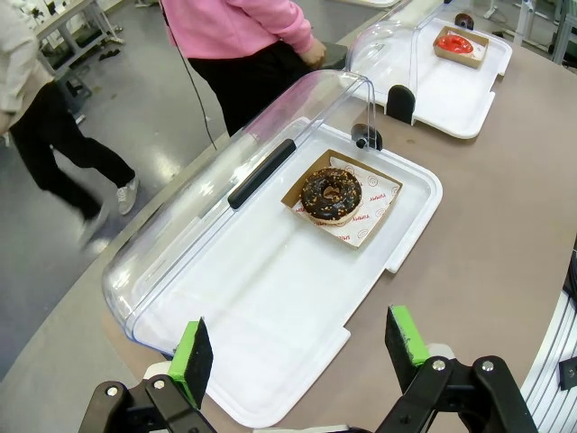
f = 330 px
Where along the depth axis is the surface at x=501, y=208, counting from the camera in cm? 45.6cm
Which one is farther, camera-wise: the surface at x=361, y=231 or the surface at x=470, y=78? The surface at x=470, y=78
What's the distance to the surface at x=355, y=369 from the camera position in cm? 38.7cm
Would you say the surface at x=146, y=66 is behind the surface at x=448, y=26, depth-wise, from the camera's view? Yes
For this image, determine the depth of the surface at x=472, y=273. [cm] 41.7cm
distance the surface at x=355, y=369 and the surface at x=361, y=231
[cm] 19.8cm
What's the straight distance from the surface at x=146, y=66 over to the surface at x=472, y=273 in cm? 343.2cm
